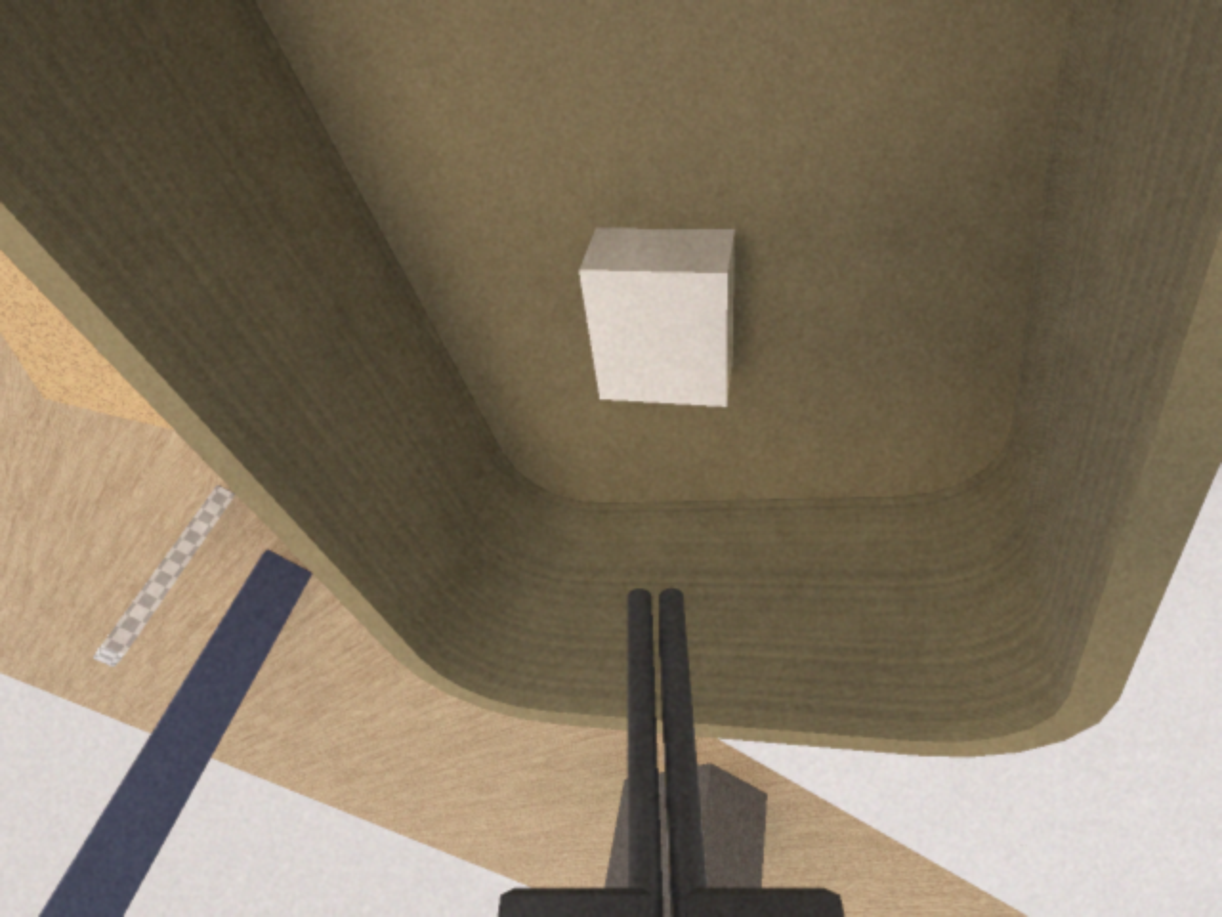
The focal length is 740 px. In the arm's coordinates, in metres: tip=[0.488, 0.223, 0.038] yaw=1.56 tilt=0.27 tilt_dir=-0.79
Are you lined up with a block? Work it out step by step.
Block: at (661, 314)
Spot straight below the gripper: (717, 278)
Gap right in the picture ≈ -0.011 m
Gap up in the picture ≈ -0.010 m
Picture right, in the arm's axes = (cos(yaw), sin(yaw)) = (cos(1.56), sin(1.56)) = (0.011, 1.000)
Picture up, in the arm's axes = (-sin(yaw), cos(yaw)) = (-1.000, 0.011)
Move = gap right · picture right + gap up · picture up = -0.011 · (0.011, 1.000) + (-0.010) · (-1.000, 0.011) = (0.010, -0.011) m
Target = tip + move = (0.488, 0.223) + (0.010, -0.011) = (0.498, 0.212) m
Length of the move = √(0.010² + (-0.011)²) = 0.015 m
Lined up (within 0.02 m)? 0.015 < 0.02, so yes
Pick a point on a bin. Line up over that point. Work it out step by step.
Bin: at (886, 329)
Spot straight below the gripper: (717, 278)
Gap right in the picture ≈ 0.038 m
Gap up in the picture ≈ -0.021 m
Picture right, in the arm's axes = (cos(yaw), sin(yaw)) = (cos(1.56), sin(1.56)) = (0.011, 1.000)
Picture up, in the arm's axes = (-sin(yaw), cos(yaw)) = (-1.000, 0.011)
Move = gap right · picture right + gap up · picture up = 0.038 · (0.011, 1.000) + (-0.021) · (-1.000, 0.011) = (0.021, 0.038) m
Target = tip + move = (0.488, 0.223) + (0.021, 0.038) = (0.509, 0.261) m
Length of the move = √(0.021² + 0.038²) = 0.043 m
Lined up before the move (within 0.02 m)? 0.043 ≥ 0.02, so no
